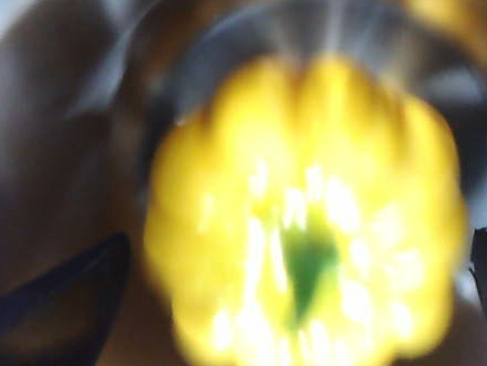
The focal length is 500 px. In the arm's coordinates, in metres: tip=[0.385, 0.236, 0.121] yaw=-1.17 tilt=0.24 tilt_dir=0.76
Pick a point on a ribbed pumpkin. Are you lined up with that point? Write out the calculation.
Ribbed pumpkin: at (303, 275)
Spot straight below the gripper: (304, 248)
Offset right in the picture ≈ 0.001 m
Offset up in the picture ≈ 0.003 m
Picture right, in the arm's axes = (cos(yaw), sin(yaw)) = (cos(-1.17), sin(-1.17)) = (0.390, -0.921)
Picture up, in the arm's axes = (-sin(yaw), cos(yaw)) = (0.921, 0.390)
Move = offset right × picture right + offset up × picture up = 0.001 × (0.390, -0.921) + 0.003 × (0.921, 0.390) = (0.003, 0.000) m
New position = tip + move = (0.385, 0.236) + (0.003, 0.000) = (0.388, 0.236) m
Distance to move = √(0.003² + 0.000²) = 0.003 m
Lined up (within 0.02 m)? 0.003 < 0.02, so yes
